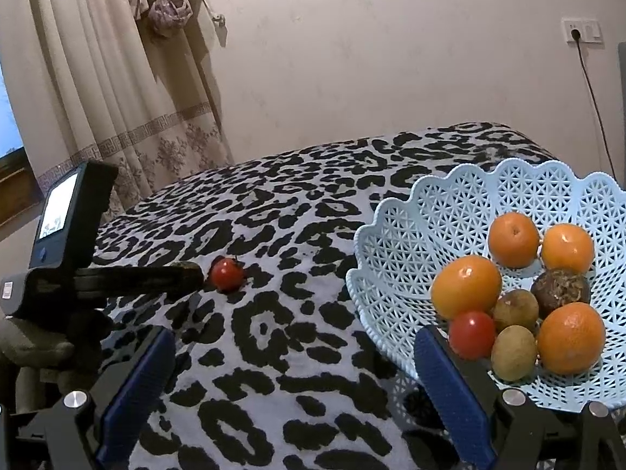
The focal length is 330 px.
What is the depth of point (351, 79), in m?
1.10
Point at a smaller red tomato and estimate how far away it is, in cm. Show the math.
Location: (227, 275)
Opposite edges: (209, 275), (244, 275)
Size in pixels = 244 - 209 = 35 px
Actual size ≈ 3.1 cm
Depth = focal length × actual size / size in pixels = 330 × 3.1 / 35 = 29.2 cm
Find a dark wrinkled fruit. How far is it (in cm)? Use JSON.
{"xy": [558, 287], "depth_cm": 14.3}
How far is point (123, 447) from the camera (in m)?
0.07
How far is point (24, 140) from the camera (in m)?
0.68
